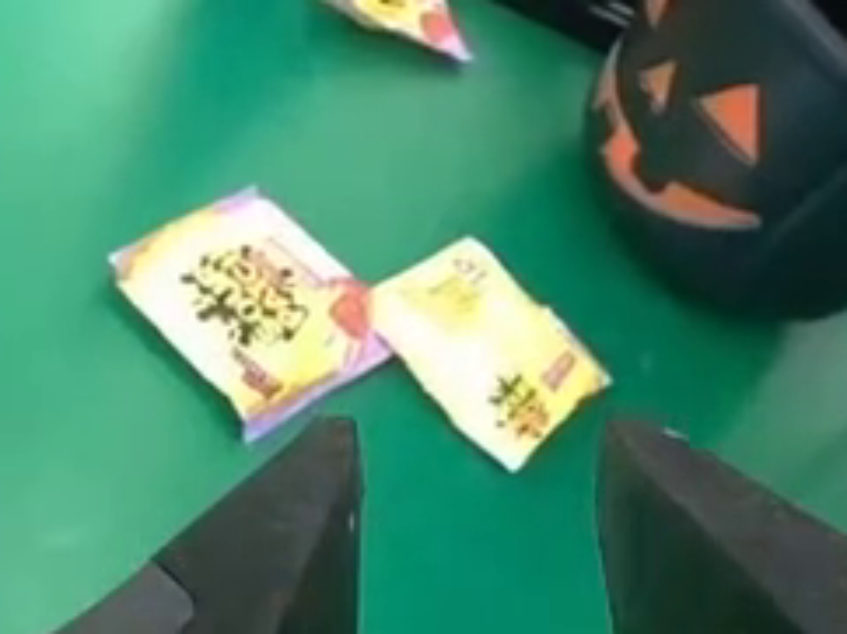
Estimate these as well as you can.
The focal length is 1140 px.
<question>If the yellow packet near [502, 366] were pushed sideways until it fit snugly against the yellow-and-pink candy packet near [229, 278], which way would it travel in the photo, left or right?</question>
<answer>Left</answer>
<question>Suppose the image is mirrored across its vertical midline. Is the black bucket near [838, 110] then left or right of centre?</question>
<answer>Left</answer>
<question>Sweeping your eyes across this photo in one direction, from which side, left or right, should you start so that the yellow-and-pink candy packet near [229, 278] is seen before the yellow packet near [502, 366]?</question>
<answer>Left</answer>
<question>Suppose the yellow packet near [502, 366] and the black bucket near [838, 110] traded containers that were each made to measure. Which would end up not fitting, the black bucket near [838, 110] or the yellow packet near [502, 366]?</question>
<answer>The black bucket</answer>
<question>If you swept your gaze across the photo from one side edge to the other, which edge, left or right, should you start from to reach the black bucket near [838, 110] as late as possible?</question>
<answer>Left</answer>
